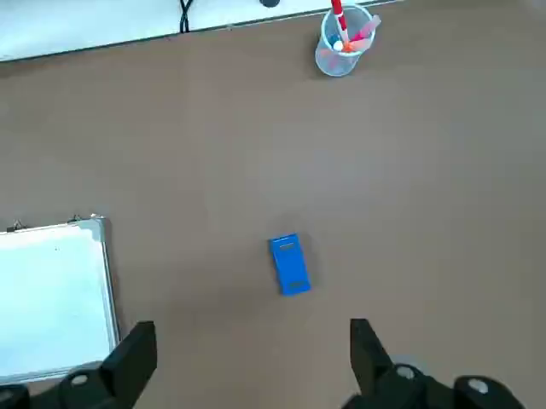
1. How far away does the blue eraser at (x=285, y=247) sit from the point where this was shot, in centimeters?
~61.2cm
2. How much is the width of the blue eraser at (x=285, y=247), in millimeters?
~52mm
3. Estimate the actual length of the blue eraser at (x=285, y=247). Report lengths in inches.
~4.3in
